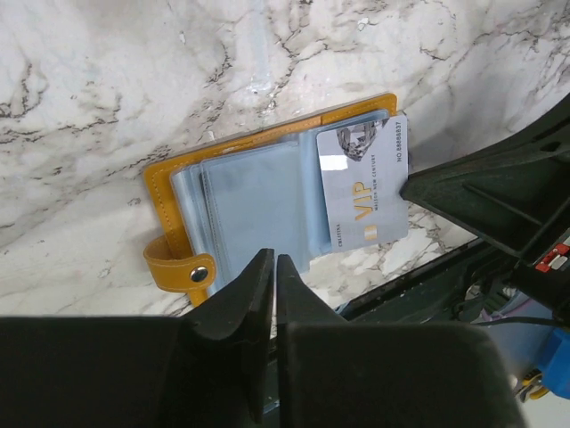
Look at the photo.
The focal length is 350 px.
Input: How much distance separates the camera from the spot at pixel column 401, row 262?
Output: That's 0.319 m.
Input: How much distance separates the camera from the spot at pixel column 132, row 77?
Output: That's 0.149 m.
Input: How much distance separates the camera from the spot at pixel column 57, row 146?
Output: That's 0.148 m.
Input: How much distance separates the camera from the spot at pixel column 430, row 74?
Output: That's 0.230 m.
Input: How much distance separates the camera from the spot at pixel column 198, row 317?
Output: That's 0.077 m.
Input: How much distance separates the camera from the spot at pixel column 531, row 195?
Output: That's 0.205 m.
